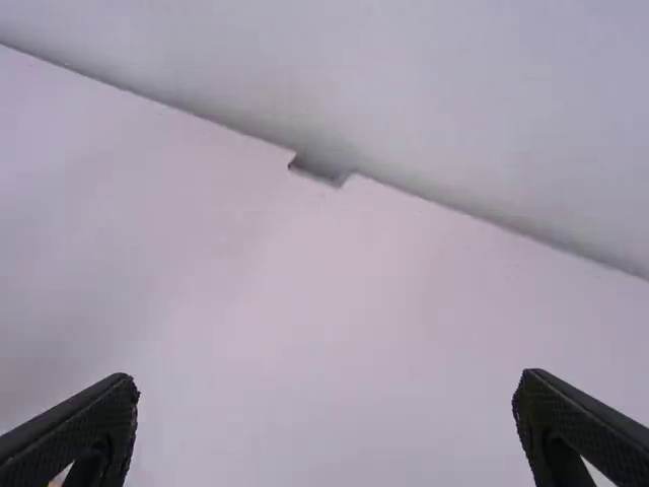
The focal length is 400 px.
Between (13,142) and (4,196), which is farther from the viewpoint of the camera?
(13,142)

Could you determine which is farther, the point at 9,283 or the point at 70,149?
the point at 70,149

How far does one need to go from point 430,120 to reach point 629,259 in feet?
0.78

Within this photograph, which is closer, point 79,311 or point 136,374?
point 136,374

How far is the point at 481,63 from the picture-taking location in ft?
1.05

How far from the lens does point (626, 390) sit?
30.4 centimetres

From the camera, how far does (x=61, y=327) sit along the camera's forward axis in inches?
12.11

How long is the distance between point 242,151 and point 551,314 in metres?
0.35

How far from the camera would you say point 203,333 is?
1.024 ft

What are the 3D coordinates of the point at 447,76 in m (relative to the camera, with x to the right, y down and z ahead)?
(0.105, -0.147, 0.339)

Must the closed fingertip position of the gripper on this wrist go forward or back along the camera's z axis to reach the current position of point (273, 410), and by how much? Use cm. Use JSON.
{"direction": "forward", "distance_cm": 18.5}

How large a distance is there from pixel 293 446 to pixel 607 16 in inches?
14.06

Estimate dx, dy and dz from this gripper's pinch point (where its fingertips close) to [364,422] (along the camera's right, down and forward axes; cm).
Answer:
(2.7, 8.8, 18.4)

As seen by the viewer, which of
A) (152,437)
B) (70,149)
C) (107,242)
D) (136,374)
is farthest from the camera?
(70,149)

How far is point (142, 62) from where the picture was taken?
0.49 meters

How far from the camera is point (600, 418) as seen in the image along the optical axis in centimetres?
6.7

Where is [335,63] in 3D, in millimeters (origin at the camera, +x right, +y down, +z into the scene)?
(9, -177, 379)

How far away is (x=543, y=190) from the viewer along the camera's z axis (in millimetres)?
374

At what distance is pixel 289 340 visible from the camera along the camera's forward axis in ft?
1.03

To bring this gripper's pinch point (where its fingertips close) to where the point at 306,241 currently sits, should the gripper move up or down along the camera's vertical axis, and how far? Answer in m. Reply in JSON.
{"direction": "up", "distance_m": 0.041}

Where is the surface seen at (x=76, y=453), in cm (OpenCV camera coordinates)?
(-4.6, 3.8, 7.3)

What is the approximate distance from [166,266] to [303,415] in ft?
0.57

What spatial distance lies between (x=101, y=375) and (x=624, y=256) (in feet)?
1.55

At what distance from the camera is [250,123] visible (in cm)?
48.4

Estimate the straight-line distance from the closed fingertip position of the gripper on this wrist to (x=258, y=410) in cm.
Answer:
20.7

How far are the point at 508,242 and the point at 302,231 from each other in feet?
0.66

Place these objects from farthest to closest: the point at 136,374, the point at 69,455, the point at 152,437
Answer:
1. the point at 136,374
2. the point at 152,437
3. the point at 69,455
